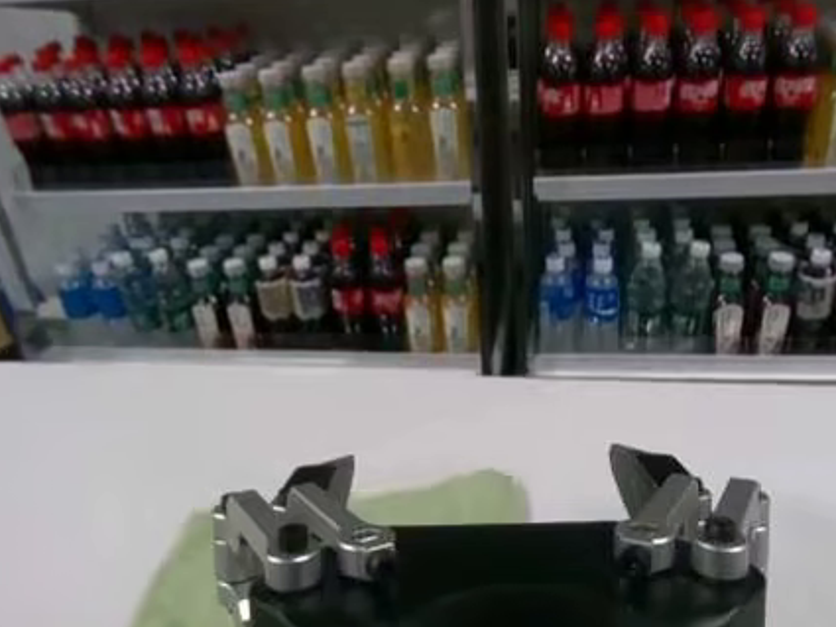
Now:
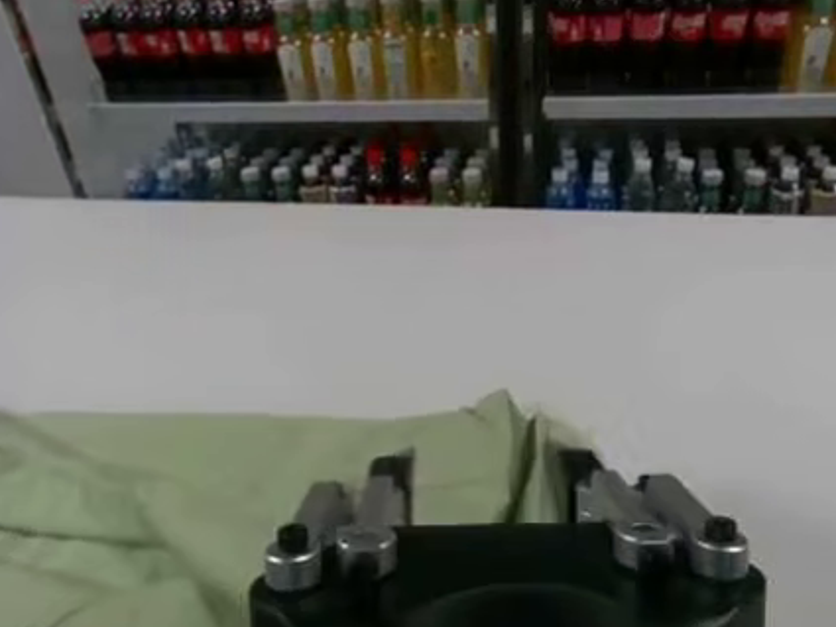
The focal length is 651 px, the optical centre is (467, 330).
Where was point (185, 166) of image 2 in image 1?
[125, 259]
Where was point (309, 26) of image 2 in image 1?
[262, 102]
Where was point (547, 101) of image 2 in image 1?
[538, 181]
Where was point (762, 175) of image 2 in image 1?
[789, 260]
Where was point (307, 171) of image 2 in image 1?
[265, 263]
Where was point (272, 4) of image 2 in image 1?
[219, 79]
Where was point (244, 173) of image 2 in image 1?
[192, 267]
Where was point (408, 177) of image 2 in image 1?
[380, 268]
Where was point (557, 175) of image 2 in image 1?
[552, 263]
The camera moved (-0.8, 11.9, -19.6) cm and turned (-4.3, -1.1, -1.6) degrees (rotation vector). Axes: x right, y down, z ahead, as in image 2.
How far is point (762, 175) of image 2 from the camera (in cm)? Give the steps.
In image 1: (789, 260)
Lens distortion: small
With the camera's turn undone = (789, 260) rotated by (4.3, 1.1, 1.6) degrees = (811, 219)
Shift in x = 811 - 762 = 49 px
Pixels from centre = 811 - 467 = 344 px
Depth = (focal length · move right - pixels from centre · move ahead) / shift = (651 · (-0.8) - 344 · (-19.6)) / 49 = (-520.8 - (-6742.4)) / 49 = 6221.6 / 49 = 127.0 cm
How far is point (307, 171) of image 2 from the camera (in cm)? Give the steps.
In image 1: (265, 263)
Lens distortion: small
With the camera's turn undone = (265, 263) rotated by (4.3, 1.1, 1.6) degrees = (279, 208)
Shift in y = 208 - 171 = 37 px
Pixels from centre = 208 - 330 = -122 px
Depth = (focal length · move down - pixels from centre · move ahead) / shift = (651 · 11.9 - (-122) · (-19.6)) / 37 = (7746.9 - 2391.2) / 37 = 5355.7 / 37 = 144.7 cm
